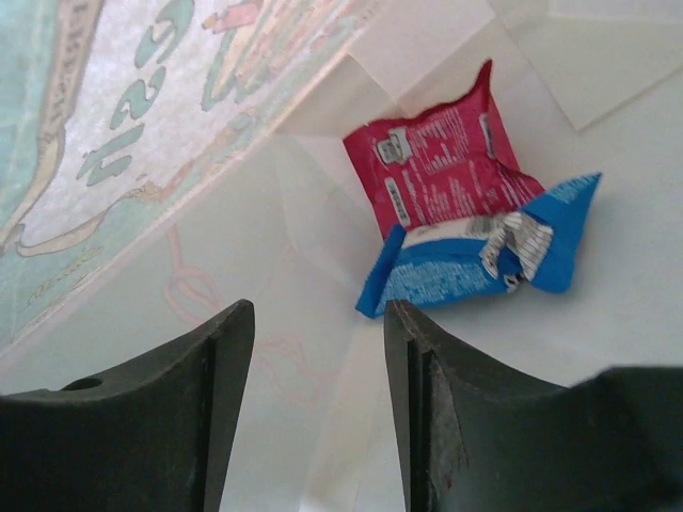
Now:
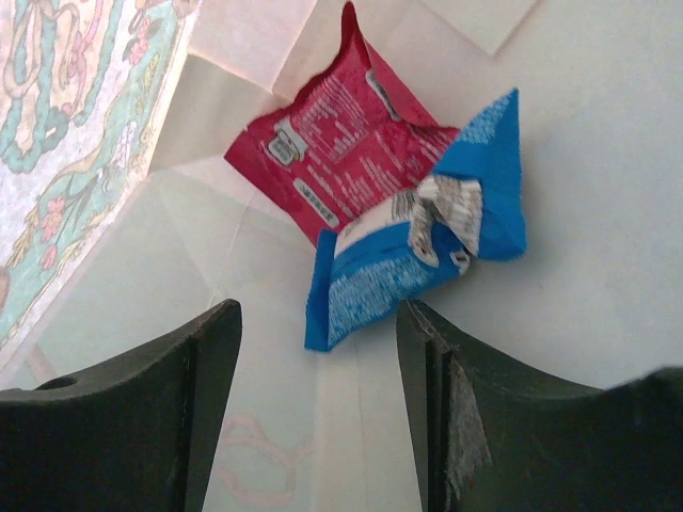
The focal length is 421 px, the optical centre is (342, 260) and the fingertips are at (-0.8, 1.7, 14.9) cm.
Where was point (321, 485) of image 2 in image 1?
[338, 404]
